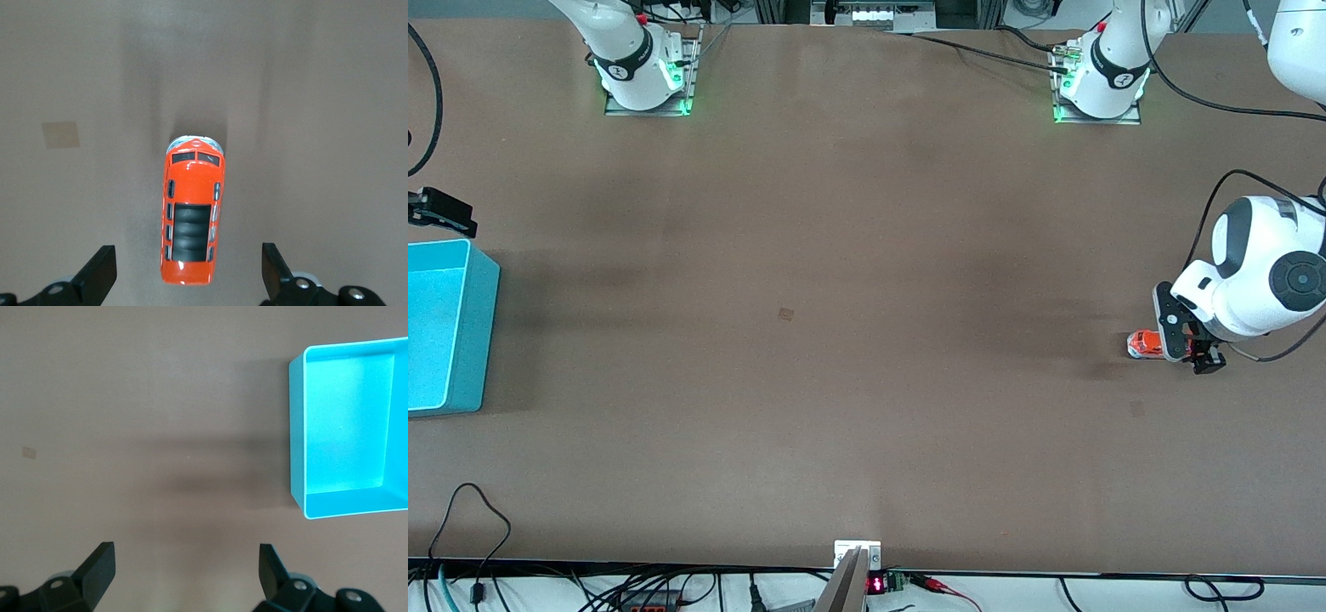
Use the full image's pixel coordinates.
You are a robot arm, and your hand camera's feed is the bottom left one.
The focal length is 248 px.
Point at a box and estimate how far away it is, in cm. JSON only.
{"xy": [345, 420], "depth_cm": 54.0}
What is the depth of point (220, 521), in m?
0.589
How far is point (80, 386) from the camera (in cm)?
51.1
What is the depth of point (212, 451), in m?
0.549
